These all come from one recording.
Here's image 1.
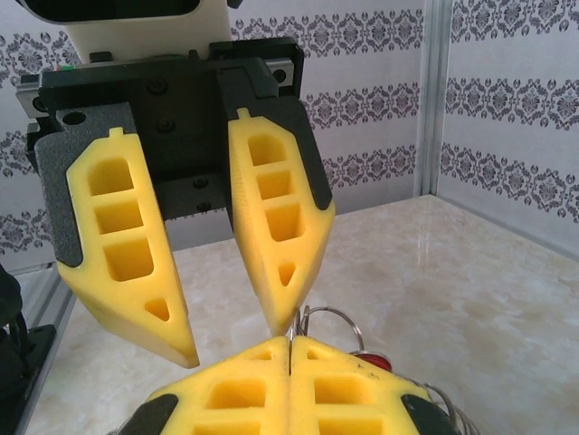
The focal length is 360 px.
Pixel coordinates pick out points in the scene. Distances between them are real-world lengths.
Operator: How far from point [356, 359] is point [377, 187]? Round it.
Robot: Approx. 30 in.
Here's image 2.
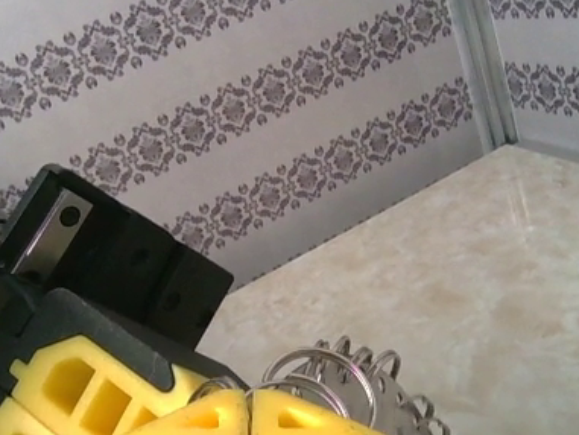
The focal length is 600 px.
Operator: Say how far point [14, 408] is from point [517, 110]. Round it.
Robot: Approx. 35 in.
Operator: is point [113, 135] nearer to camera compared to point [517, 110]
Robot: Yes.
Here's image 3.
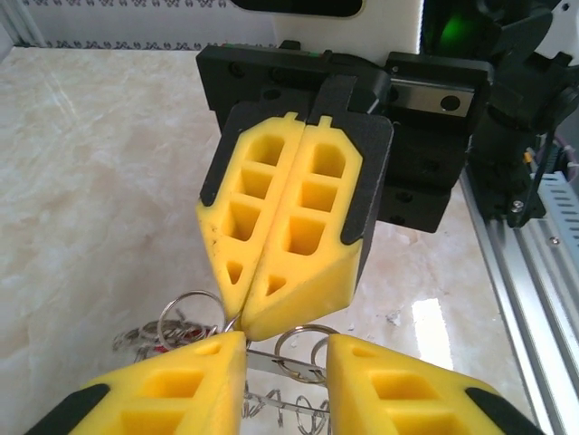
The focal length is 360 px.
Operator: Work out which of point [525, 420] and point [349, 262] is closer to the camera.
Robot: Point [525, 420].
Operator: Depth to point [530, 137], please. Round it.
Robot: Approx. 15 in.
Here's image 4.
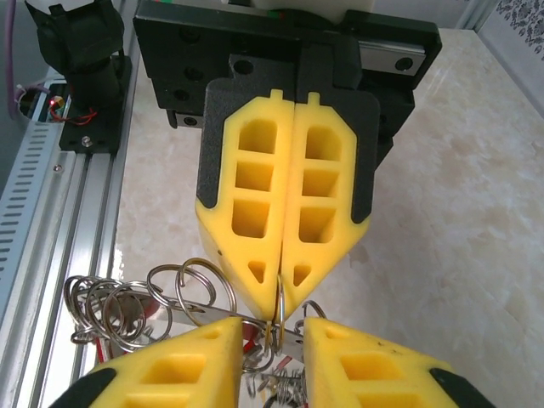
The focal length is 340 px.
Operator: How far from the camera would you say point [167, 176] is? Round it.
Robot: Approx. 17 in.
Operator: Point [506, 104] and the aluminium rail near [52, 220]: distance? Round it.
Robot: Approx. 29 in.
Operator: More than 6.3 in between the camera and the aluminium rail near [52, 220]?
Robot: Yes.
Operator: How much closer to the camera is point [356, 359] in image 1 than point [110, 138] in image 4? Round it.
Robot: 14 in.
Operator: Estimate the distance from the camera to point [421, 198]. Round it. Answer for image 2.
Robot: Approx. 33 in.
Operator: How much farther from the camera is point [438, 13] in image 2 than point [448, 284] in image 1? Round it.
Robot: 14 in.
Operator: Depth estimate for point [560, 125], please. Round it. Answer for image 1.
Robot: Approx. 21 in.
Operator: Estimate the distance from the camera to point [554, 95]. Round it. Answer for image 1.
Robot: Approx. 21 in.
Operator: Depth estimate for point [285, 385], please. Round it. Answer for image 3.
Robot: Approx. 12 in.
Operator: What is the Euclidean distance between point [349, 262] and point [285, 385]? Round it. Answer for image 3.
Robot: Approx. 10 in.
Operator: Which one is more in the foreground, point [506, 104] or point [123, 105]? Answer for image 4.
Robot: Point [123, 105].
